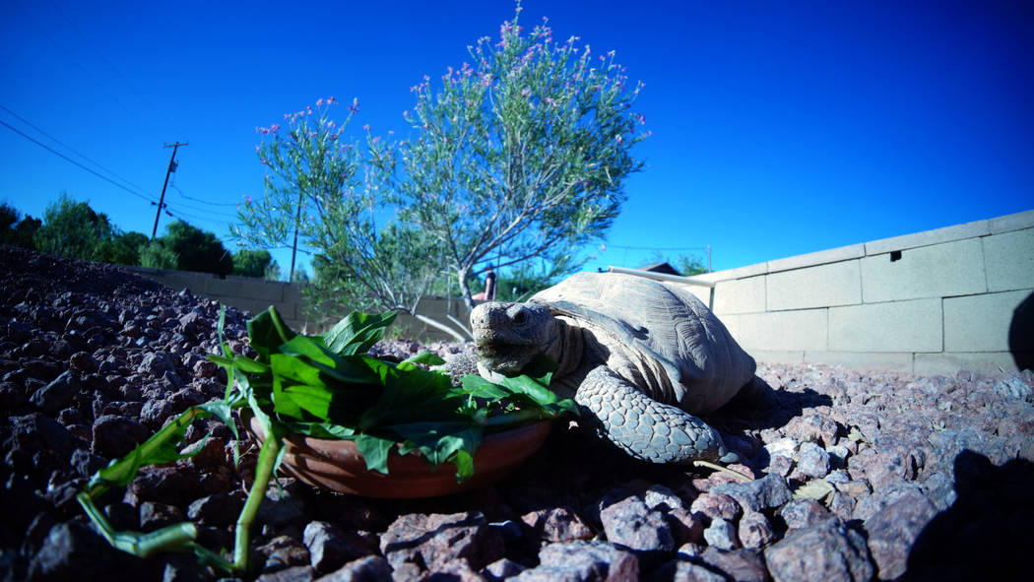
[request] Roughly how much farther back than the terracotta bowl located at column 402, row 469 is the desert tortoise located at column 623, row 359?
[reply] ~20.8 centimetres
[request] Estimate the camera's range to the spot at column 612, row 407.
[reply] ~43.9 centimetres
[request] please estimate depth for the leafy greens located at column 329, row 411
[reply] ~33.0 centimetres
[request] Can you tell me which is farther away, the spot at column 603, row 428 or the dark lava rock located at column 441, row 541?
[reply] the spot at column 603, row 428
[request] Range to the spot at column 640, row 442?
[reply] ~41.8 centimetres
[request] How far back from the lens is the spot at column 320, row 435?
[reply] ~31.6 centimetres
[request] Based on this photo, what's the distance between the desert tortoise located at column 623, row 359 and the leafy greens located at column 329, row 411?
[reply] ~29.5 centimetres
